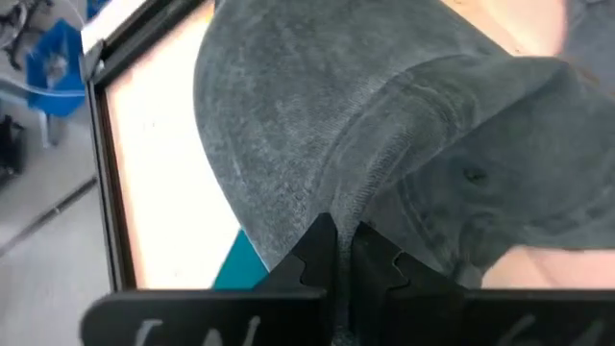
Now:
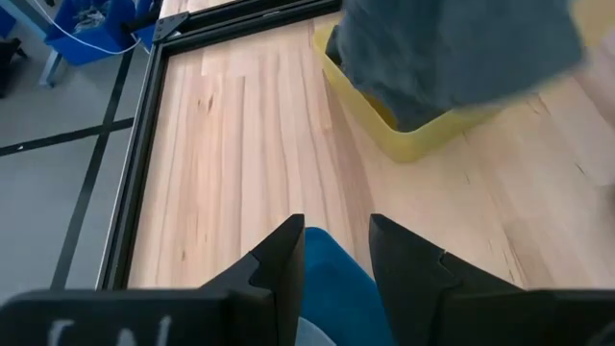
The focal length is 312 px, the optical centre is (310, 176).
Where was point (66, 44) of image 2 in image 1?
[47, 102]
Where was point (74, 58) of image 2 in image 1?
[60, 111]
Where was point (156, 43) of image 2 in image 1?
[87, 83]
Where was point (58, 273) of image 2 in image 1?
hidden
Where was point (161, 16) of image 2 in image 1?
[84, 52]
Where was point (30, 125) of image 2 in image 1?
[54, 187]
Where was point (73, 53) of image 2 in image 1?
[57, 107]
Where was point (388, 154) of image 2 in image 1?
hidden
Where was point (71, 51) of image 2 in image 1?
[54, 106]
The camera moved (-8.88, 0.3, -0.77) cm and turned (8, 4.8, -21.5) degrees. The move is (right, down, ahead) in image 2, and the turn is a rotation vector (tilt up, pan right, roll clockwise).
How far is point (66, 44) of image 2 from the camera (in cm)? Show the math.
Same point in image 1: (47, 102)
Lens distortion: small
Corrected for the turn = (47, 102) rotated by (-8, -4.8, 21.5) degrees = (53, 45)
Shift in x = 53 - 66 = -13 px
Pixels from centre = 53 - 310 = -257 px
Depth = (focal length * move right - pixels from centre * move ahead) / shift = (312 * (-8.88) - (-257) * (-0.77)) / (-13) = (-2770.56 - 197.89) / (-13) = -2968.45 / (-13) = 228.3 cm
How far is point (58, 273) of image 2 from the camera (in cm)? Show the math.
Same point in image 1: hidden, so can't triangulate
Depth: about 149.4 cm
